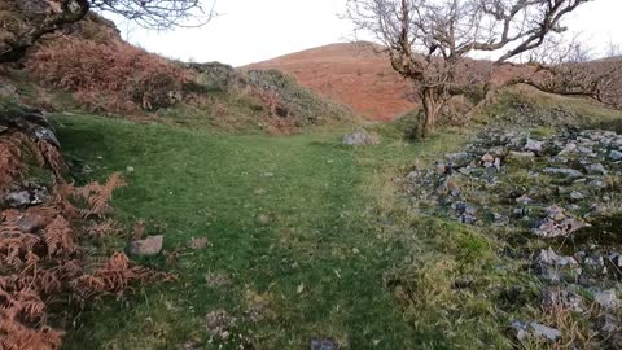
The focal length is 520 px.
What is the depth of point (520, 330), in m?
4.64
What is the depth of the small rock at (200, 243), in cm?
694.9
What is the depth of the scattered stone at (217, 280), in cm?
600.4
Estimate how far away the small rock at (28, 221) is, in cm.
644.5
